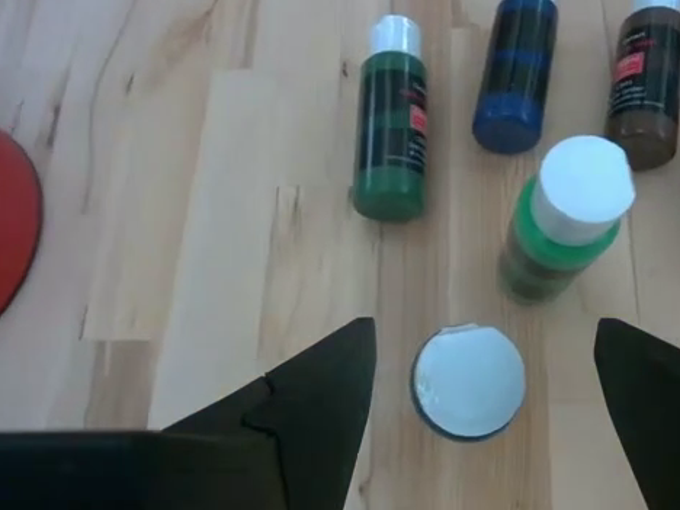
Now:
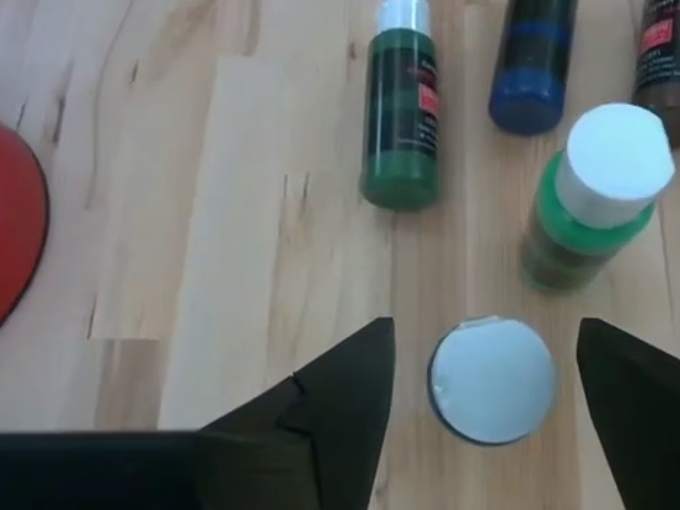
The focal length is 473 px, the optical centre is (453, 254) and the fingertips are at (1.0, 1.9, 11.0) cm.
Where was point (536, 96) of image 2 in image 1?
[517, 119]
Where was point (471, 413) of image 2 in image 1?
[451, 411]
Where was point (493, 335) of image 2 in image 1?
[472, 341]
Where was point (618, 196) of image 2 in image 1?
[585, 219]
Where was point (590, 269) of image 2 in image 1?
[562, 282]
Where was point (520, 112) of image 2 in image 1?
[502, 133]
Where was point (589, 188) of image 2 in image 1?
[559, 210]
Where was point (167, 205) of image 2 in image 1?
[162, 212]
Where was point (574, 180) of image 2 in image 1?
[546, 203]
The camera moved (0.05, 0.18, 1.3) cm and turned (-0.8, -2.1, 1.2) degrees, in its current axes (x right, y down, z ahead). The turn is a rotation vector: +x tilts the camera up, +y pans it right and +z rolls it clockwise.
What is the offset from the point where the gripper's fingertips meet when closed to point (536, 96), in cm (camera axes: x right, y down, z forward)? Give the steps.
Same point in image 1: (517, 119)
Lens distortion: small
Corrected for the turn = (517, 119) rotated by (0.8, 2.1, -1.2) degrees = (532, 110)
Shift in y = 110 - 96 = 14 px
Pixels from centre = 110 - 254 = -144 px
Depth = (focal length * move down - pixels from centre * move ahead) / shift = (473 * 0.18 - (-144) * 1.3) / 14 = (85.14 - (-187.2)) / 14 = 272.34 / 14 = 19.5 cm
Right of the camera = (x - centre x) * depth / focal length = (536 - 453) * 19.5 / 473 = 3.4 cm
Down from the camera = (y - centre y) * depth / focal length = (96 - 254) * 19.5 / 473 = -6.5 cm
From the fingertips = (right, down, depth) - fingertips = (3.4, -6.5, 19.5) - (1.0, 1.9, 11.0) = (2.4, -8.4, 8.5) cm
Between the fingers? no
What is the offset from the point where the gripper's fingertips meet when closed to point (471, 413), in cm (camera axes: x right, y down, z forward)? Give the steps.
Same point in image 1: (451, 411)
Lens distortion: small, but there's too little parallax to triangulate reliably
Estimated depth ~ 10.0 cm
Right of the camera = (x - centre x) * depth / focal length = (471 - 453) * 10.0 / 473 = 0.4 cm
Down from the camera = (y - centre y) * depth / focal length = (413 - 254) * 10.0 / 473 = 3.4 cm
From the fingertips = (right, down, depth) - fingertips = (0.4, 3.4, 10.0) - (1.0, 1.9, 11.0) = (-0.6, 1.5, -1.0) cm
Between the fingers? maybe
